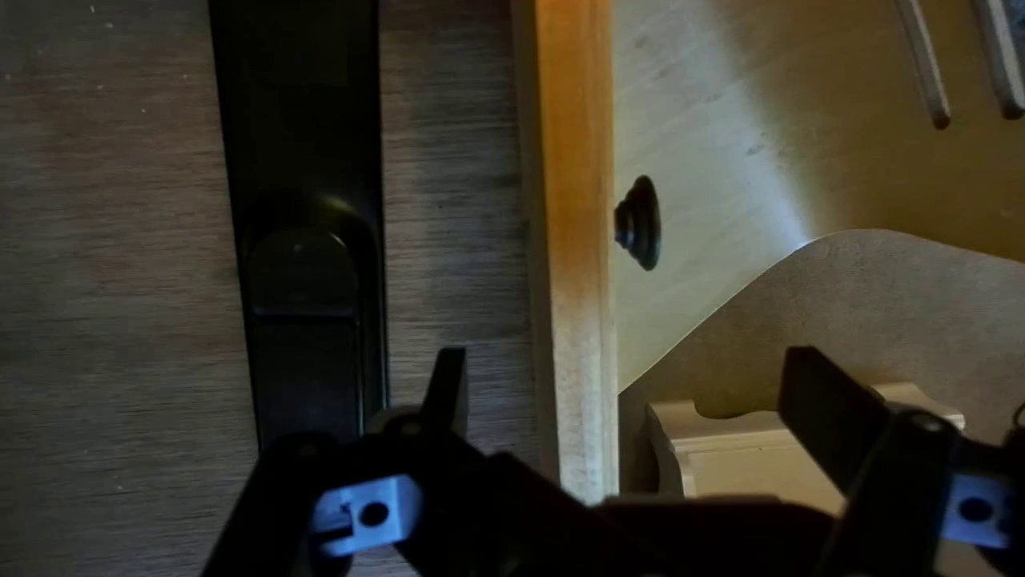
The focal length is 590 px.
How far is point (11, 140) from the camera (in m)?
0.191
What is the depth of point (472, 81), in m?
0.198
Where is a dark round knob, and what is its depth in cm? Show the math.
Pixel: (638, 223)
Endpoints: (636, 179), (639, 265)
Apparent size = √((639 - 636)² + (265 - 179)²) = 86 px
Actual size ≈ 2.7 cm
Distance = focal length × actual size / apparent size = 590 × 2.7 / 86 = 18.5 cm
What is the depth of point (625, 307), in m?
0.455
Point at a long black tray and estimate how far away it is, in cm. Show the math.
Pixel: (309, 119)
Endpoints: (233, 226), (382, 222)
Apparent size = √((382 - 233)² + (226 - 222)²) = 149 px
Actual size ≈ 4.7 cm
Distance = focal length × actual size / apparent size = 590 × 4.7 / 149 = 18.6 cm
